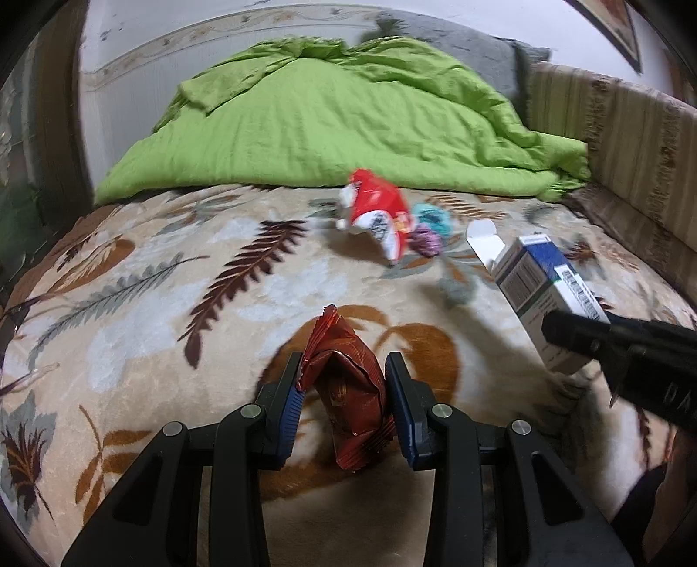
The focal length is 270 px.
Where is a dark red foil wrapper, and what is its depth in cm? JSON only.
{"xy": [342, 369], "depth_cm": 9.5}
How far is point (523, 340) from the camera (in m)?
0.17
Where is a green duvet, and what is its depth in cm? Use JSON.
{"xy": [294, 111], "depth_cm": 44.1}
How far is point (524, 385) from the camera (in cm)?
13.6
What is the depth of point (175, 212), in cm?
35.5
